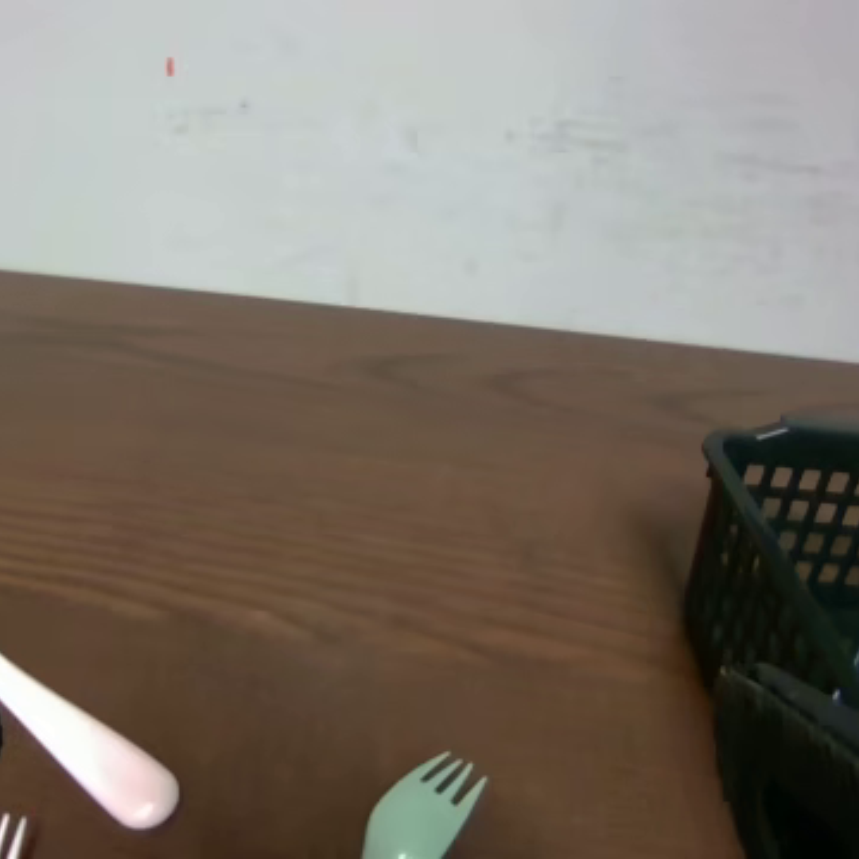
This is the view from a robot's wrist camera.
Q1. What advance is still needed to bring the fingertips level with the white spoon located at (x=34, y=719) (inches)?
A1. It's 5.2 inches.

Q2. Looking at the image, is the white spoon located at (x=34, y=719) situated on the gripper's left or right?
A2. Looks like left.

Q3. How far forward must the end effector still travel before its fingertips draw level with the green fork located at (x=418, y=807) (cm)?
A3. Looks like 10.0 centimetres.

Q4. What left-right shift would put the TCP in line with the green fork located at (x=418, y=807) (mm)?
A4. 24 millimetres to the right, more or less.

